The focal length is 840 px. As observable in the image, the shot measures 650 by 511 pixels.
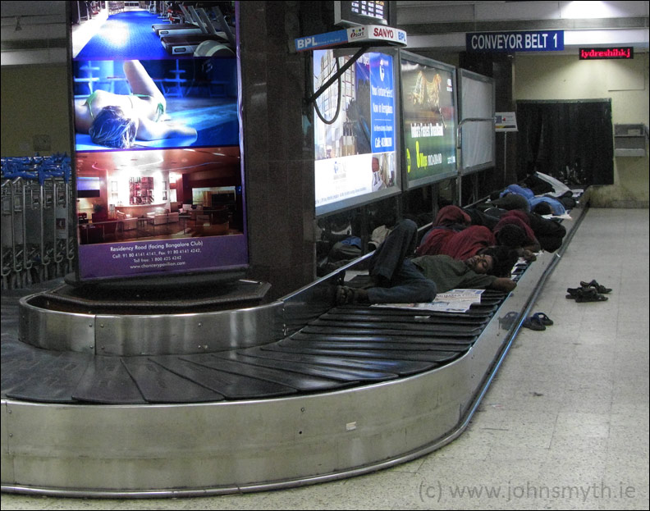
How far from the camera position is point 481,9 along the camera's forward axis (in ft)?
39.8

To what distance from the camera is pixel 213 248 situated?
4.41 m

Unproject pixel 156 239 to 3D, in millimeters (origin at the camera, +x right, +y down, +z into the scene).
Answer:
(-842, -82, 4207)

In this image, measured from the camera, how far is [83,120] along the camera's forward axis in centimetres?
397

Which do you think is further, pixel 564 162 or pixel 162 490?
pixel 564 162

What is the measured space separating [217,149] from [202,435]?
1.69 metres

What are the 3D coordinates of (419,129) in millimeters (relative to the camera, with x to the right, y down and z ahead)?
(1006, -1341, 8945)

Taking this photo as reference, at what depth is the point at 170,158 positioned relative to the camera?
13.6ft

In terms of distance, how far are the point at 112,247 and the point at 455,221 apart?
4109mm

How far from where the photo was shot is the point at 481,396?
14.4 feet

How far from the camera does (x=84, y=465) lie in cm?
308

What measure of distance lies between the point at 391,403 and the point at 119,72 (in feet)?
6.56

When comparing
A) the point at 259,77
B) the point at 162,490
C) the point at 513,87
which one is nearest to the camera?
the point at 162,490

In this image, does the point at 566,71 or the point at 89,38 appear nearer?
the point at 89,38

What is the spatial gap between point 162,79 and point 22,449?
1.88 m

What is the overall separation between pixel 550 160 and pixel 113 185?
14.3m

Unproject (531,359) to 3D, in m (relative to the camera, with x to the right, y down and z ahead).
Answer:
(1.29, 0.65, 5.27)

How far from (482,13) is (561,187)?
4.16m

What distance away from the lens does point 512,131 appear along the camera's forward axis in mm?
15688

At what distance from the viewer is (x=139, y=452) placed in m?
3.08

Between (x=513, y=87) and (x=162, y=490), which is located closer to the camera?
(x=162, y=490)

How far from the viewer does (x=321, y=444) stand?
3.28m

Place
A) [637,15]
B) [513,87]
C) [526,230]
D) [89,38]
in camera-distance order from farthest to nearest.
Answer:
[513,87] → [637,15] → [526,230] → [89,38]
